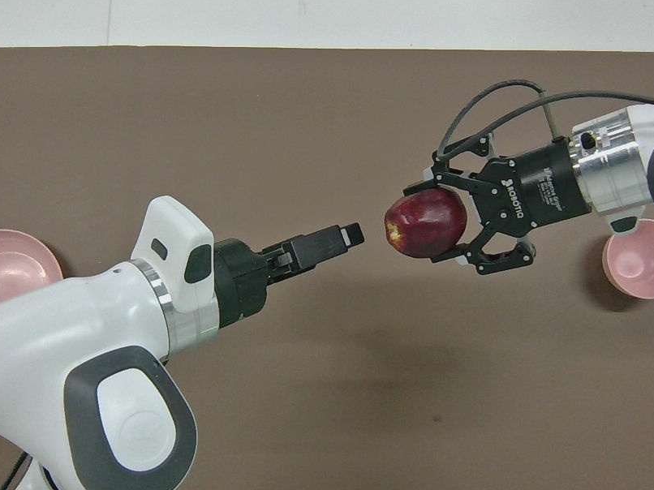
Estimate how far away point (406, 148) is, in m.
0.914
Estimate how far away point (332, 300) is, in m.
0.871
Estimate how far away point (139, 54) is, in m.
0.924
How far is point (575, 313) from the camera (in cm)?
87.8
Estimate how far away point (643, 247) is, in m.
0.882
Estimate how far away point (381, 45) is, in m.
0.936
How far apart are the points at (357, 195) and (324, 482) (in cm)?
44.6
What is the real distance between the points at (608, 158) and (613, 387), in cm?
51.3
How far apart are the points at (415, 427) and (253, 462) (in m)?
0.251
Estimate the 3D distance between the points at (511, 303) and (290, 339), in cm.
35.3
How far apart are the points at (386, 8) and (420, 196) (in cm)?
52.3
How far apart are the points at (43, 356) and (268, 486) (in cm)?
53.3
